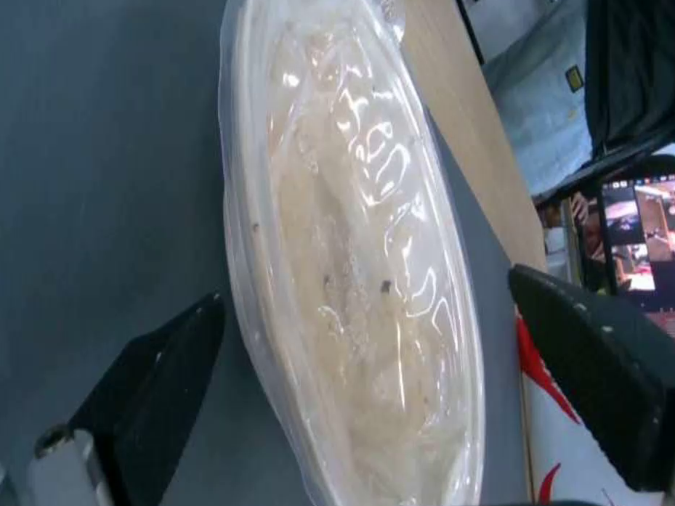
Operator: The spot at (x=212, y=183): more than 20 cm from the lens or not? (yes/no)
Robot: No.
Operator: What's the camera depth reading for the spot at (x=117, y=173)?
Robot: 12.7 cm.
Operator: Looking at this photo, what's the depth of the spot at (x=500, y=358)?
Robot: 41.2 cm.
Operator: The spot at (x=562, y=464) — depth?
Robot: 42.1 cm.
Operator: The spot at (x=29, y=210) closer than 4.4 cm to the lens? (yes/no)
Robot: No.
